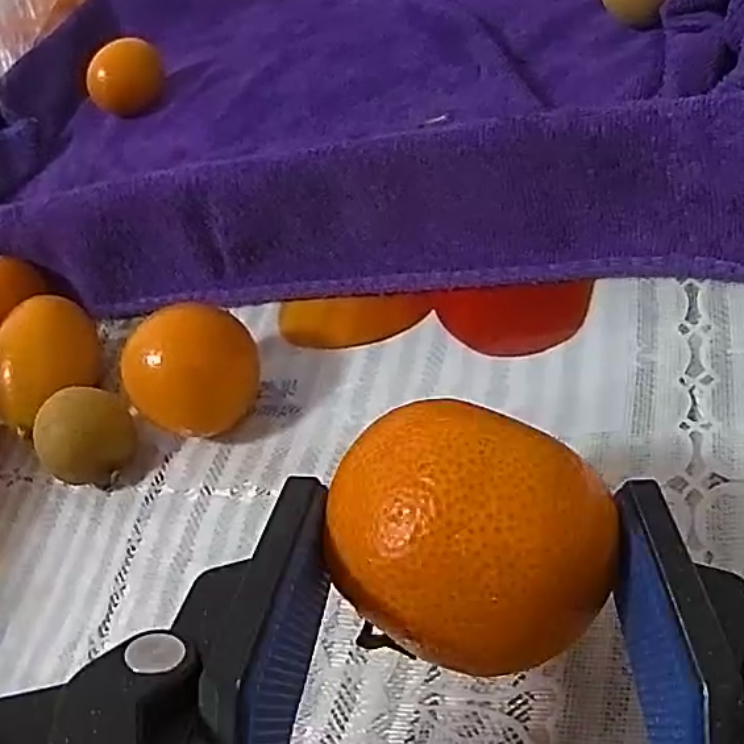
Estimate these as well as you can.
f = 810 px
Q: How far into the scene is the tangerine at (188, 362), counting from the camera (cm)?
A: 17.3
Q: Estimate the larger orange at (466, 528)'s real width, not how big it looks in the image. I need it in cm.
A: 4.1
